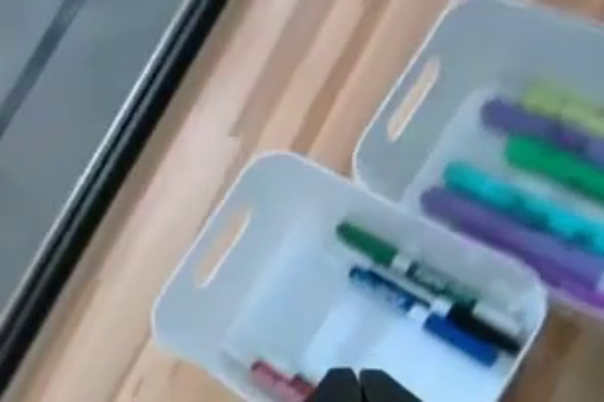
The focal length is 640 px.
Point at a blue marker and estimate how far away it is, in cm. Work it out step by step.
Location: (379, 288)
Opposite edges: (351, 268), (496, 361)
Size in pixels = √((496 − 351)² + (361 − 268)²) = 172 px
Actual size ≈ 10.9 cm
Depth = focal length × actual size / size in pixels = 640 × 10.9 / 172 = 40.6 cm
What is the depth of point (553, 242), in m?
0.377
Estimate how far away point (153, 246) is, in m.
0.497
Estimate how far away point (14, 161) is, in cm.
186.4
